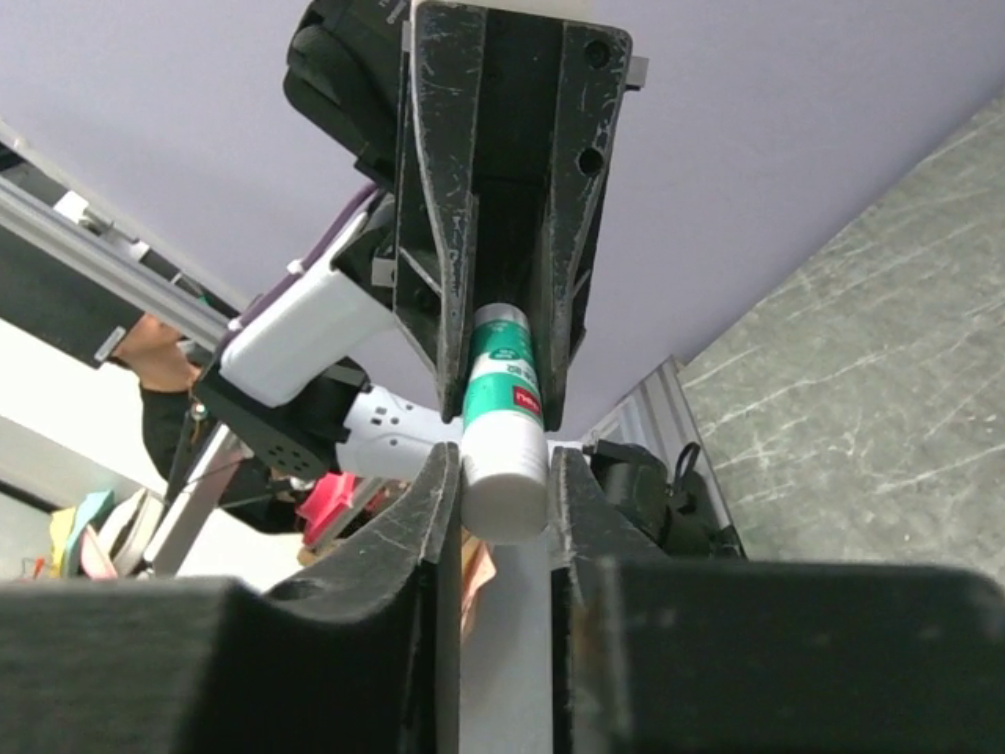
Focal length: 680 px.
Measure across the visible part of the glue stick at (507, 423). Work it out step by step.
Real span ≈ 1.8 cm
Edges: (464, 423), (542, 423)
Apparent span = 542 − 464 = 78 px
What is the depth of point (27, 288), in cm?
83.8
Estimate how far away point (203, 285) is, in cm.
79.9
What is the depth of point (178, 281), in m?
0.808
